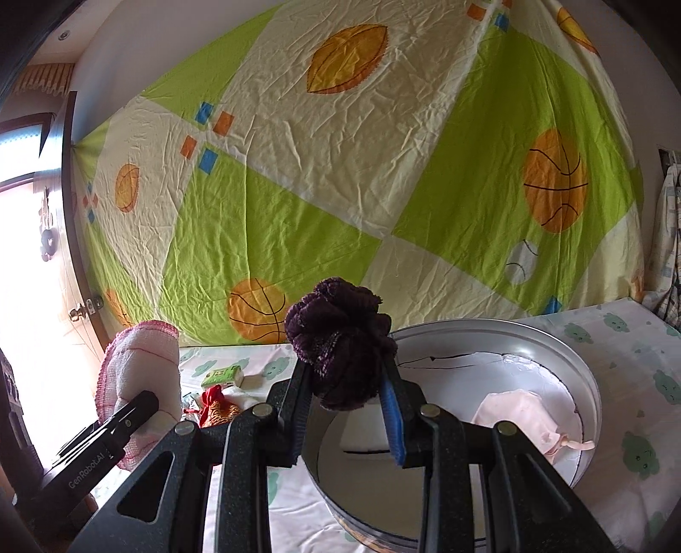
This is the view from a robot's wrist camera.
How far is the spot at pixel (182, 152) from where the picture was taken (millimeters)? 378 millimeters
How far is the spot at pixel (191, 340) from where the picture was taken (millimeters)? 565 millimeters
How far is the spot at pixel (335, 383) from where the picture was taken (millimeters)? 104 millimeters
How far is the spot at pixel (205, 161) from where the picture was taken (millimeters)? 376 millimeters
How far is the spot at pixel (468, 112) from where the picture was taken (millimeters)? 270 millimeters
